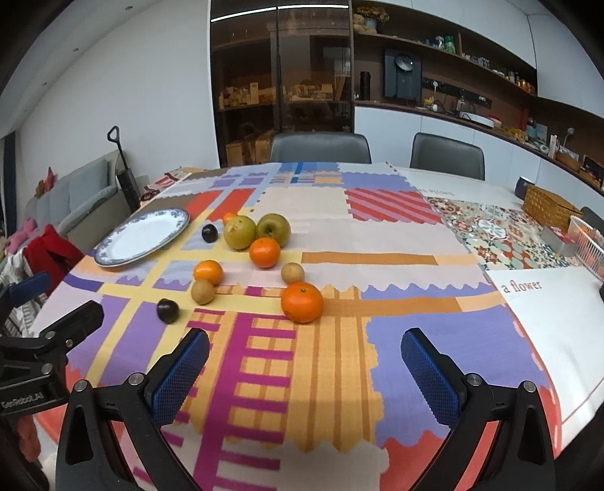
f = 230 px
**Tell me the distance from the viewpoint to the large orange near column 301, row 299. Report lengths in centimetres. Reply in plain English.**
Seen from the camera, the large orange near column 301, row 299 lies at a depth of 21.5 cm.

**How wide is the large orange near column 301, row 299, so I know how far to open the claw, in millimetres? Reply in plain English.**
The span of the large orange near column 301, row 299 from edge to edge is 40 mm.

